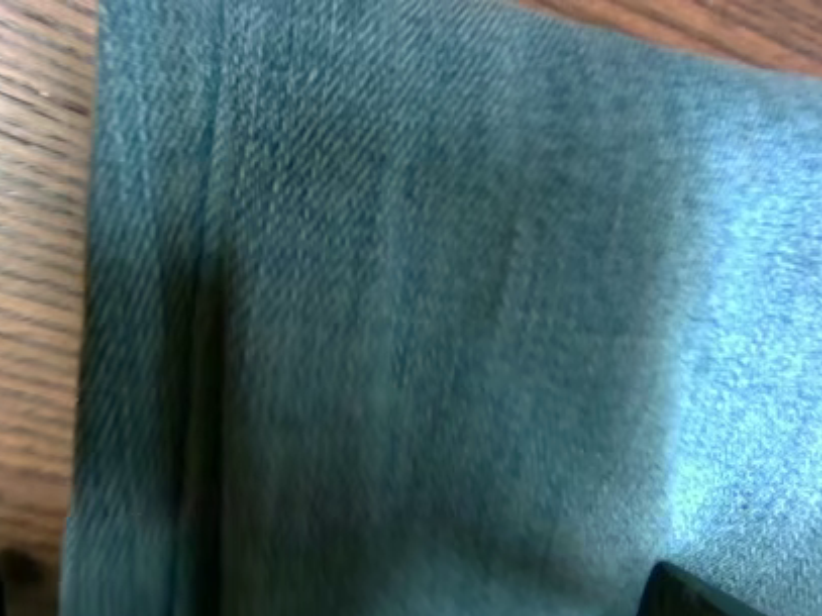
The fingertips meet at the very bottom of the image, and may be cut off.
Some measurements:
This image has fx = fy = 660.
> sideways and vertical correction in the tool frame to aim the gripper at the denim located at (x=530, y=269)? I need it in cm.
right by 3.2 centimetres, then up by 4.1 centimetres
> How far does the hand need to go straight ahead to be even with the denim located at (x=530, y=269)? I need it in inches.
1.0 inches
